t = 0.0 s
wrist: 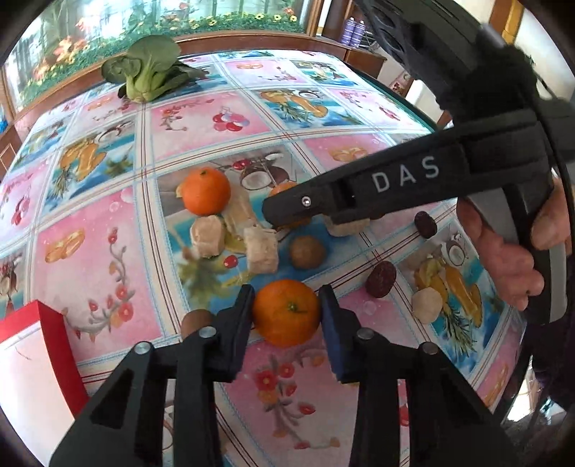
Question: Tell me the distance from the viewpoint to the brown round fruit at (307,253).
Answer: About 129 millimeters.

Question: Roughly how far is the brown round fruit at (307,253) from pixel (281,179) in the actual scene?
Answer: It's about 78 millimeters.

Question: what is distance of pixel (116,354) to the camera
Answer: The camera is 90 millimeters from pixel (116,354).

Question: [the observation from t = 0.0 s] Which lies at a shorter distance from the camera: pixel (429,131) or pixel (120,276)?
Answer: It's pixel (120,276).

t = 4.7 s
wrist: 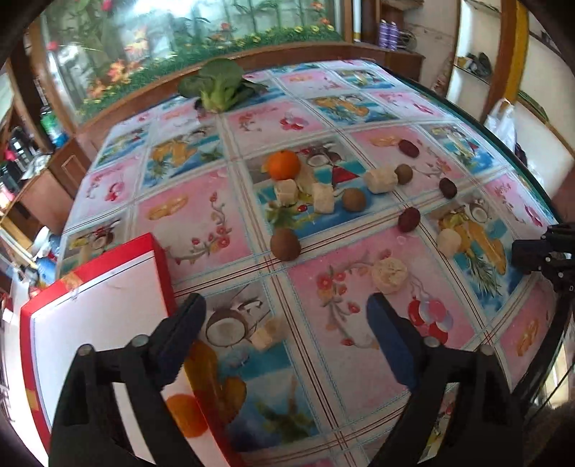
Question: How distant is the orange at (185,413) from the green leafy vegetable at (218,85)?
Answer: About 431 millimeters apart.

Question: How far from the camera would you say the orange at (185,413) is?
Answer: About 90 millimeters from the camera.

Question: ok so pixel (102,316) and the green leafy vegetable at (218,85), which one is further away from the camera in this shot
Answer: The green leafy vegetable at (218,85), it's more distant.

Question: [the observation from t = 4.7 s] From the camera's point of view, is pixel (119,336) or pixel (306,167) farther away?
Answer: Pixel (306,167) is more distant.

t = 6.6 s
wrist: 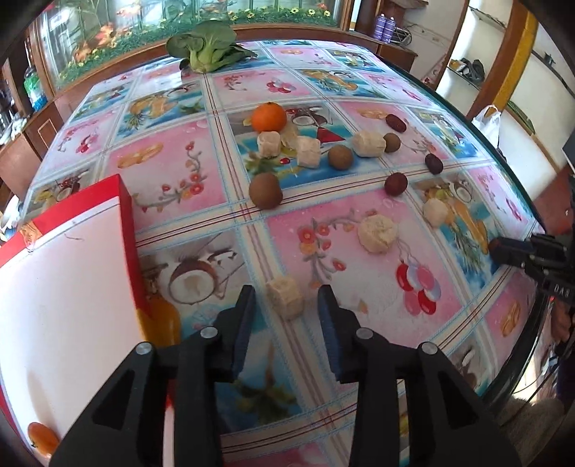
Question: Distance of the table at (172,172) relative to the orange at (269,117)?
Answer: ~99 millimeters

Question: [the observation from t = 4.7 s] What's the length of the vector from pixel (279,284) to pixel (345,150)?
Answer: The distance is about 182 millimeters.

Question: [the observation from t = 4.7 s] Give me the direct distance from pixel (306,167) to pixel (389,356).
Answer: It comes to 206 millimeters.

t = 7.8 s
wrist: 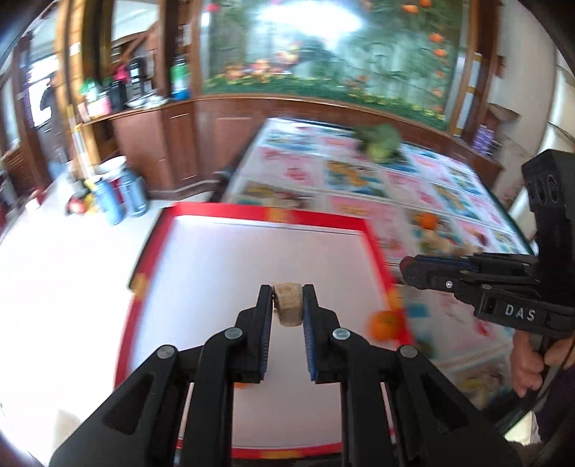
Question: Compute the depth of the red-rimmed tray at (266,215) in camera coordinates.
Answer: Looks like 280 millimeters.

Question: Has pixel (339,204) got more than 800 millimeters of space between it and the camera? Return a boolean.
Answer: false

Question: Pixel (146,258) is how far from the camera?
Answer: Looks like 197 millimeters.

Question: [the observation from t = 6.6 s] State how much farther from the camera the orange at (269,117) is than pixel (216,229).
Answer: The orange at (269,117) sits 33 millimeters further back.

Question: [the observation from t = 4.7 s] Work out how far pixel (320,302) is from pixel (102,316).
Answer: Close to 202 millimeters.

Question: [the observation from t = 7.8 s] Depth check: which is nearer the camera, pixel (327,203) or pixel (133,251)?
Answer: Should be pixel (327,203).

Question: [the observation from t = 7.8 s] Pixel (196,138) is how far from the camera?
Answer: About 1299 millimeters from the camera.

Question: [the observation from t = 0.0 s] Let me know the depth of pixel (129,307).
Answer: Close to 107 millimeters.

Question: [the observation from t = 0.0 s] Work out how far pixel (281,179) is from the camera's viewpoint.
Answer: Approximately 179 millimeters.

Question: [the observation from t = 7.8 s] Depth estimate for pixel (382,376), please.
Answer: 62 millimeters from the camera.

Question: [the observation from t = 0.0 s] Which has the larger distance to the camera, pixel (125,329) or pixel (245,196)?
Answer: Pixel (245,196) is farther.

